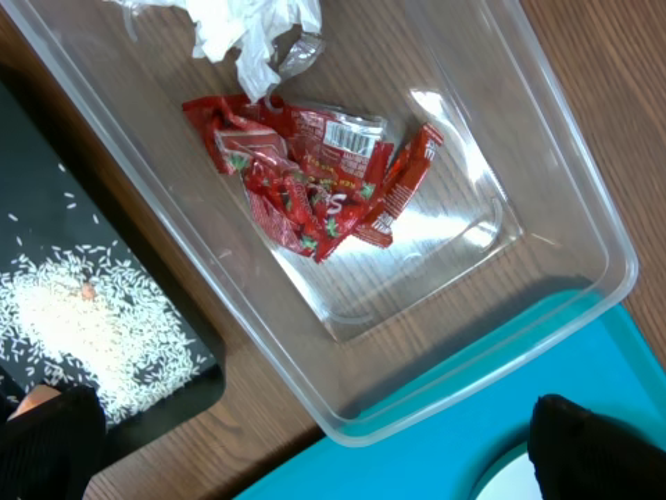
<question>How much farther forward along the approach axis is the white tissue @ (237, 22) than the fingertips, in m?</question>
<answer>0.194 metres ahead.</answer>
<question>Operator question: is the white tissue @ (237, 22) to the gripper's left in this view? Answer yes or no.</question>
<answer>yes</answer>
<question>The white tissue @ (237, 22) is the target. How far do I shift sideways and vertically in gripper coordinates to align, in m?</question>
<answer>You'd move 0.041 metres left and 0.076 metres up.</answer>
